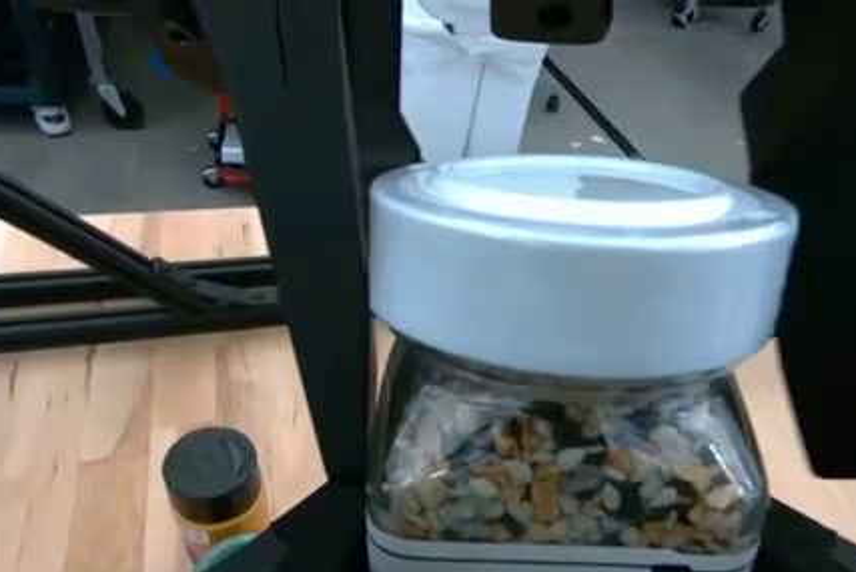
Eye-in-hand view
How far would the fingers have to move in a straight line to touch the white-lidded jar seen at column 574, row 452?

47 mm.

